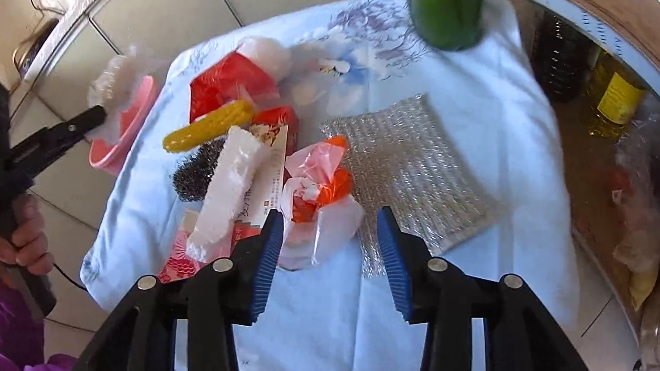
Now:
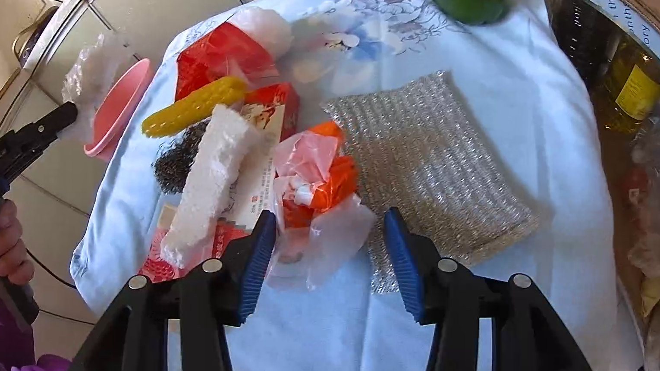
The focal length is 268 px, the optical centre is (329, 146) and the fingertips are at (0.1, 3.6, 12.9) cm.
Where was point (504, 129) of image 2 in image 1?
[471, 142]
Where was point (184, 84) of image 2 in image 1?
[197, 106]
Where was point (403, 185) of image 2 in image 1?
[386, 190]
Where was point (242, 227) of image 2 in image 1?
[257, 227]
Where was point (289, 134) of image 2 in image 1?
[294, 149]
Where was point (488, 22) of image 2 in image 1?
[463, 48]
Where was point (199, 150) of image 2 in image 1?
[218, 164]
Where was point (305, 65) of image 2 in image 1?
[302, 89]
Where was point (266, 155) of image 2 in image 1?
[275, 167]
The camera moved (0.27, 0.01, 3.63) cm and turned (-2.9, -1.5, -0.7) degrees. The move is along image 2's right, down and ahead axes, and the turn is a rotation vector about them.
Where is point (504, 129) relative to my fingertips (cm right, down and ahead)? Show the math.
In image 1: (471, 142)
Lens distortion: too large to triangulate
Estimated depth ≈ 13.8 cm
Right of the camera ≈ 10.7 cm
Down from the camera ≈ -1.1 cm
Offset = (right, down, depth) − fingertips = (10.7, -1.1, 13.8) − (0.1, 3.6, 12.9) = (10.6, -4.7, 0.9) cm
Between the fingers? no
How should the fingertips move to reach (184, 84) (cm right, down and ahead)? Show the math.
In image 1: (197, 106)
Lens distortion: too large to triangulate
Estimated depth ≈ 19.1 cm
Right of the camera ≈ -11.8 cm
Down from the camera ≈ -5.0 cm
Offset = (right, down, depth) − fingertips = (-11.8, -5.0, 19.1) − (0.1, 3.6, 12.9) = (-11.9, -8.6, 6.2) cm
Between the fingers? no
